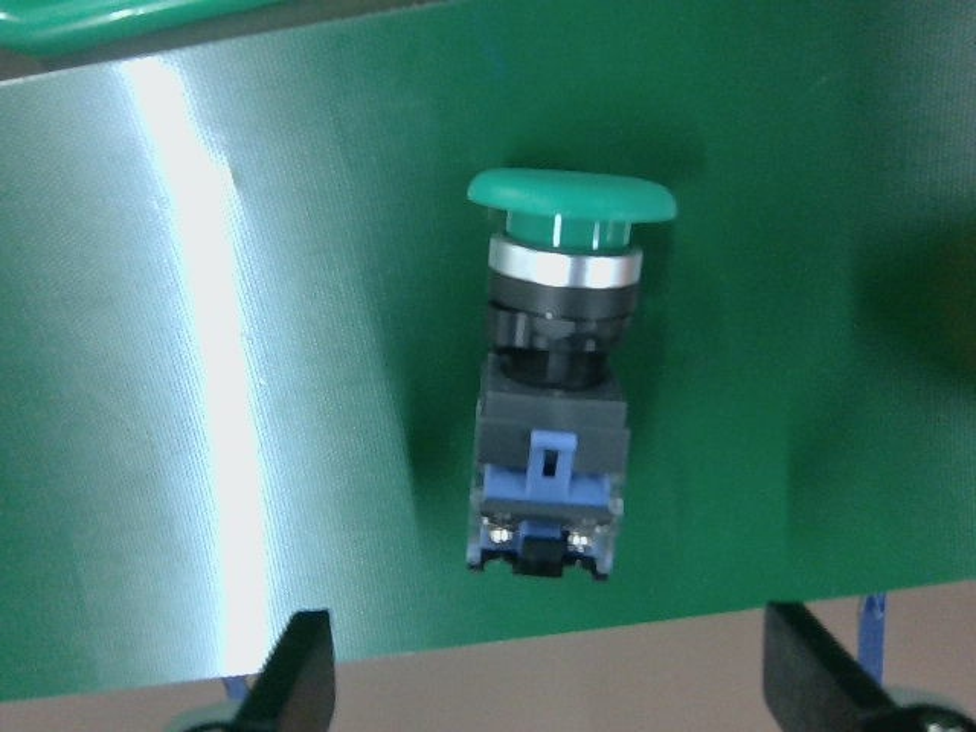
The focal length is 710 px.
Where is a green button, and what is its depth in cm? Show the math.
Position in the image: (560, 209)
Edge pixels: (475, 201), (666, 220)
Apparent span = sqrt((666 - 475)^2 + (220 - 201)^2) = 192 px
Physical span ≈ 3.7 cm
Depth = focal length * physical span / apparent span = 710 * 3.7 / 192 = 13.7 cm
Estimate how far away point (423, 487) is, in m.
0.173
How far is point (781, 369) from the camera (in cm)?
16.3
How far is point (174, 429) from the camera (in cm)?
16.9
